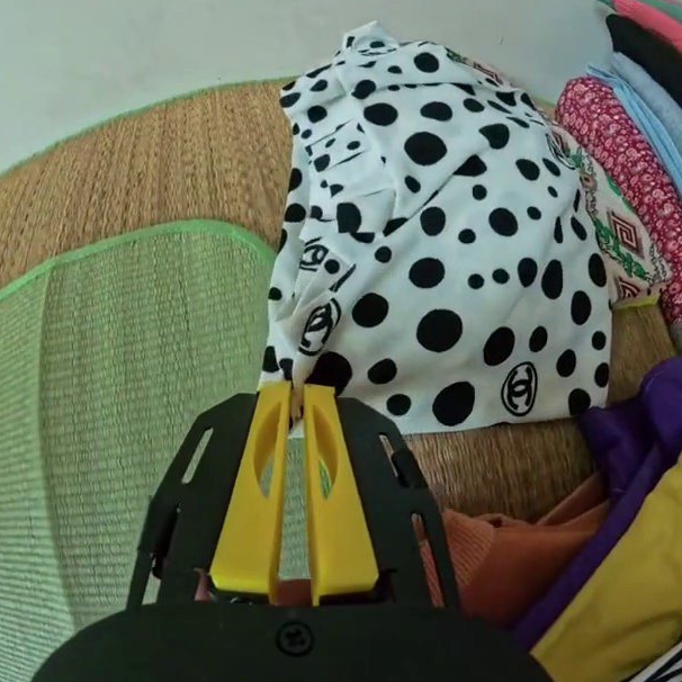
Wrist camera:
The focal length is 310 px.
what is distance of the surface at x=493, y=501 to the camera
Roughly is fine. I'd estimate 18 cm.
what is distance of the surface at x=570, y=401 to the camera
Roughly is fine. I'd estimate 20 cm.
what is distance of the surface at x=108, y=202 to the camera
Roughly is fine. I'd estimate 25 cm.
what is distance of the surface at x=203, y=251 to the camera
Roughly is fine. I'd estimate 23 cm.
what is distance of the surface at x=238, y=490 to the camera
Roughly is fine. I'd estimate 7 cm.
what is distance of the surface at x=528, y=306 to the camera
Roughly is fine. I'd estimate 18 cm.
